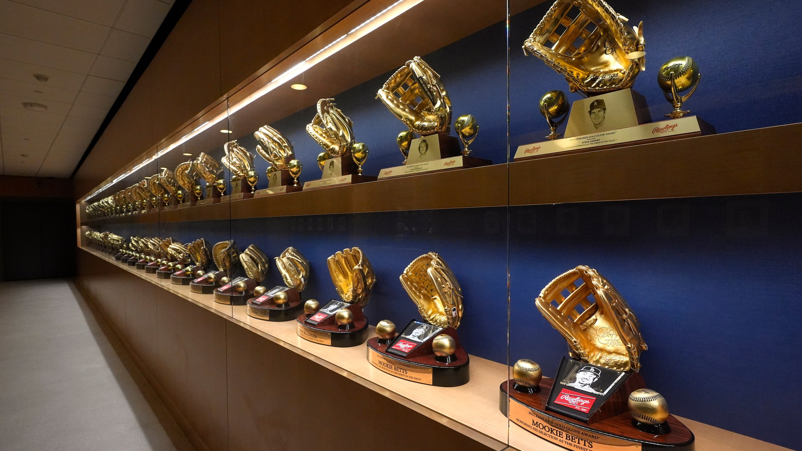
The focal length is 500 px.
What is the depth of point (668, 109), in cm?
95.2
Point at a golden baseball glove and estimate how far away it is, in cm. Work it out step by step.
Pixel: (593, 319)
Edge pixels: (554, 279), (639, 367)
Size in pixels = √((639 - 554)² + (367 - 279)²) = 122 px
Actual size ≈ 27.3 cm
Distance from the camera = focal length · actual size / size in pixels = 500 · 27.3 / 122 = 111.9 cm
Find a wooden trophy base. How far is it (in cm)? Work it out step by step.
Pixel: (584, 432)
Edge pixels: (499, 406), (693, 448)
Size in pixels = √((693 - 499)² + (448 - 406)²) = 198 px
Actual size ≈ 39.0 cm
Distance from the camera = focal length · actual size / size in pixels = 500 · 39.0 / 198 = 98.5 cm
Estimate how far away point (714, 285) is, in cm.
101.0
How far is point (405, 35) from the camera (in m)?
1.54
